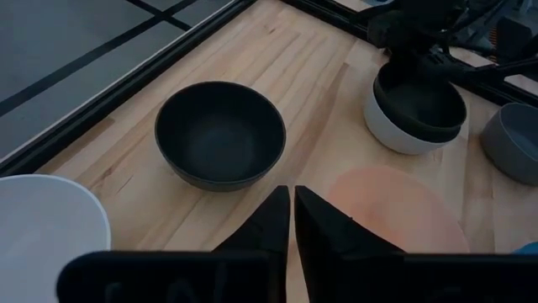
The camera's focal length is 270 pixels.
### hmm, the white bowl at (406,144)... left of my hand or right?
right

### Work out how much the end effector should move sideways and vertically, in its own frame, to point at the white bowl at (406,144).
right 0.201 meters; down 0.075 meters

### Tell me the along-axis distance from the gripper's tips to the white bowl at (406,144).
0.310 meters

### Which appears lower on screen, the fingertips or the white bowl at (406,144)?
the fingertips

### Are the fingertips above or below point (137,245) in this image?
above

